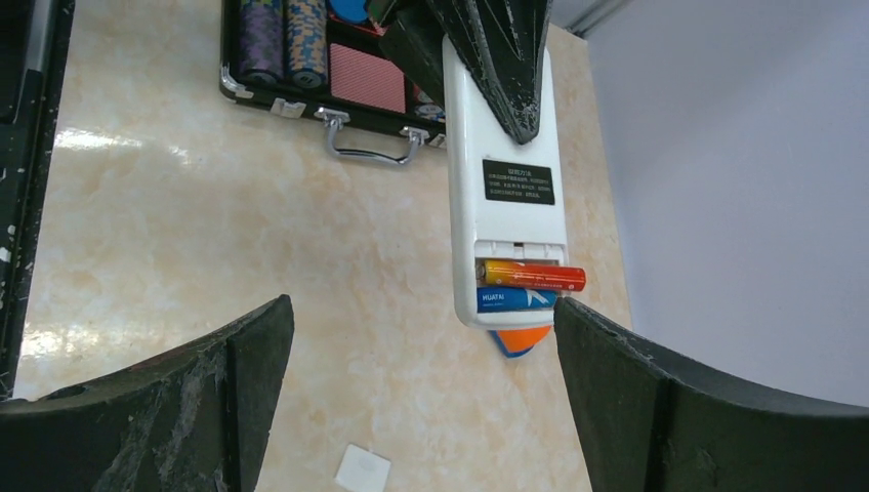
Which side should I shove the black case at (279, 97) from, right or left, so it slides out of the frame across the more distant side edge?
Left
From the camera's view, which side of the gripper, right or left, is opposite the side the orange-red battery at (532, 276) is on?
Left
